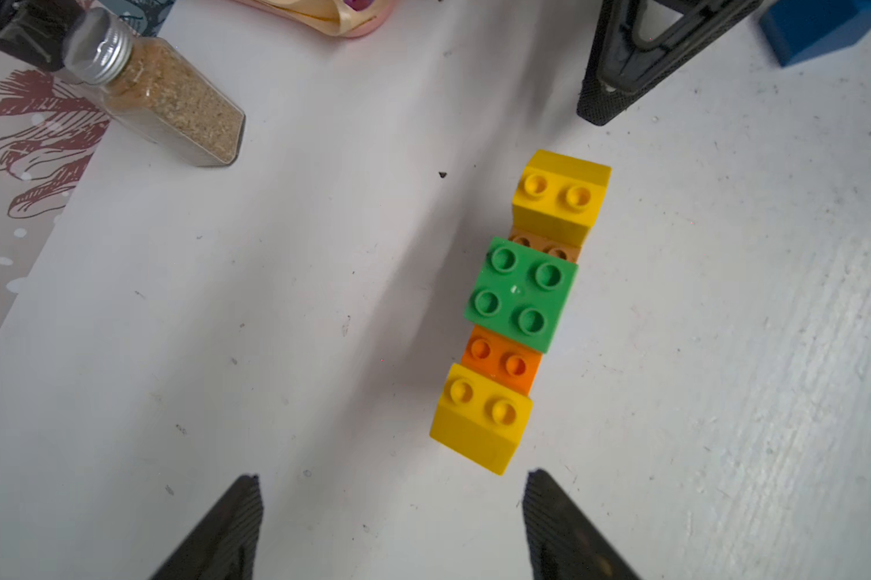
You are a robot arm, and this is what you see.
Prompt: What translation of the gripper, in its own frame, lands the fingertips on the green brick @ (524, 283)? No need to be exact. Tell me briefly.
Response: It needs 5 cm right, 2 cm up and 6 cm forward.

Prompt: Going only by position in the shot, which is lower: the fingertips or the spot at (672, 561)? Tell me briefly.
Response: In the shot, the spot at (672, 561) appears lower than the fingertips.

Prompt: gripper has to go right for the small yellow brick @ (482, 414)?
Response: Yes

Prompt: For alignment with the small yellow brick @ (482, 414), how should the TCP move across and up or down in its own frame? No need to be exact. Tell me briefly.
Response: Move 3 cm right and 2 cm down.

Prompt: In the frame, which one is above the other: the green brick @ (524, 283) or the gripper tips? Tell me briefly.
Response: In the frame, the green brick @ (524, 283) is above the gripper tips.

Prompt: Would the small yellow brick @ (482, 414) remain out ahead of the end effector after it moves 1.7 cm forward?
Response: Yes

